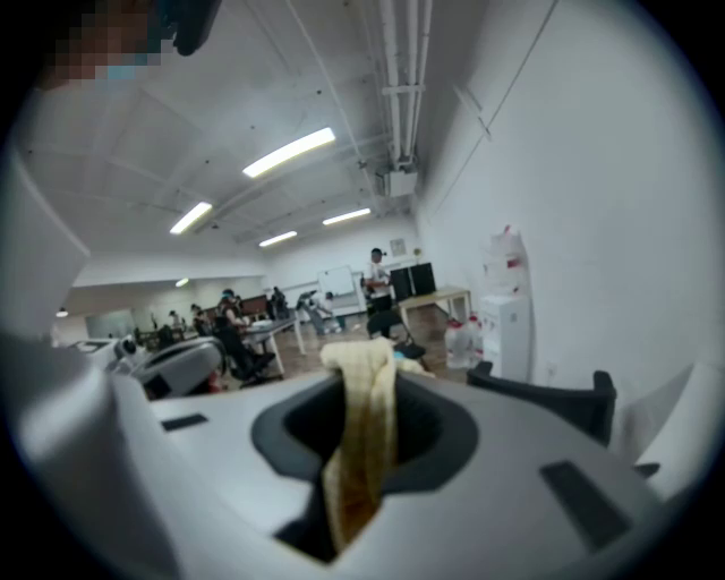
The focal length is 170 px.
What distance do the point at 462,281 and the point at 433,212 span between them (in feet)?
4.969

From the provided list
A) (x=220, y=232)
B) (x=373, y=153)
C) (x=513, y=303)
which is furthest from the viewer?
(x=220, y=232)

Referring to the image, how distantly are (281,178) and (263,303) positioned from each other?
4.793m

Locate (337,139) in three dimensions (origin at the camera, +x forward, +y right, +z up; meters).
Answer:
(2.280, -0.484, 2.360)

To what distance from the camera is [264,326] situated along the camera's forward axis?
251.2 cm

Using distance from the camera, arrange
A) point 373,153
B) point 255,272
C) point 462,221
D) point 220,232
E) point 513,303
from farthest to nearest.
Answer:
point 255,272 > point 220,232 > point 373,153 > point 462,221 > point 513,303

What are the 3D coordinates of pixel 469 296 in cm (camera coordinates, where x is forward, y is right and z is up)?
(212.9, 142.8, -18.5)

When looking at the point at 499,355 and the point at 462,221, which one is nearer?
the point at 499,355

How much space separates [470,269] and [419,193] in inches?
97.46

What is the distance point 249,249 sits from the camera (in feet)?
16.819

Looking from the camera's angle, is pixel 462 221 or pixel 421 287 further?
pixel 421 287

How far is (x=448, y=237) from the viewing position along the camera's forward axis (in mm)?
2538

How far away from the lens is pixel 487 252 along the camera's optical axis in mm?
1084

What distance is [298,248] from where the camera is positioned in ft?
18.727

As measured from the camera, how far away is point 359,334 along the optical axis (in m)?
3.643

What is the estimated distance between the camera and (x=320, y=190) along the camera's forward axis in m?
3.638

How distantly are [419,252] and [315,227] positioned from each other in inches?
150.22

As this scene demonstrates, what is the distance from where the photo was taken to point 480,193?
130.3 cm

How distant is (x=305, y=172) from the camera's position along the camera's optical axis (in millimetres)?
2690

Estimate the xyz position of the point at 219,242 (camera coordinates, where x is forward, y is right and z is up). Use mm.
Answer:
(3989, -4332, 1177)

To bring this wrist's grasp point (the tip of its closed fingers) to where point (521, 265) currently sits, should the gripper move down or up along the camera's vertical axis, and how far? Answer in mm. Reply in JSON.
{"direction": "up", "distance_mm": 176}

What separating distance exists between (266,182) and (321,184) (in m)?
1.159

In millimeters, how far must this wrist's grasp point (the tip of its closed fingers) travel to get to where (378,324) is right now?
1746

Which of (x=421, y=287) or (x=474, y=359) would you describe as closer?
(x=474, y=359)

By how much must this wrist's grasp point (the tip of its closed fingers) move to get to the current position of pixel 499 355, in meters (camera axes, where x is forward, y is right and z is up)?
(0.923, 1.009, -0.494)

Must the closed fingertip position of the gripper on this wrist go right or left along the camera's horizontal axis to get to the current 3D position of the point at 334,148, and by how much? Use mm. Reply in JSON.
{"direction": "left", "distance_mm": 530}

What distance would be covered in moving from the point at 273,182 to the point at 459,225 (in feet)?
11.080
